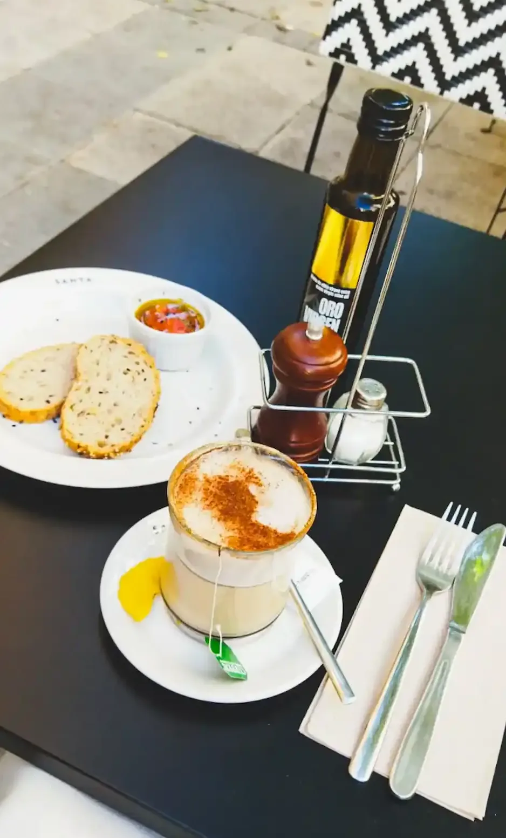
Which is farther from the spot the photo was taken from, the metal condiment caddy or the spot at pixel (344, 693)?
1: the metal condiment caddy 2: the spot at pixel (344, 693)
1
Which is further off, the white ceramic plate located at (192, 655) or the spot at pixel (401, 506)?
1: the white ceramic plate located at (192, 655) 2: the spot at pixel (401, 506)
2
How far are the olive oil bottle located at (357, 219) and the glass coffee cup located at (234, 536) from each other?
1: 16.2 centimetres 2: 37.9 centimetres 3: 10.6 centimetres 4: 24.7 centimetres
4
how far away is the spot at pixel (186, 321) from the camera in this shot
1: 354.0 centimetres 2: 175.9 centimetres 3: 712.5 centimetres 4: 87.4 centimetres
4
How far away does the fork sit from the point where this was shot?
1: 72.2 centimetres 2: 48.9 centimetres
1
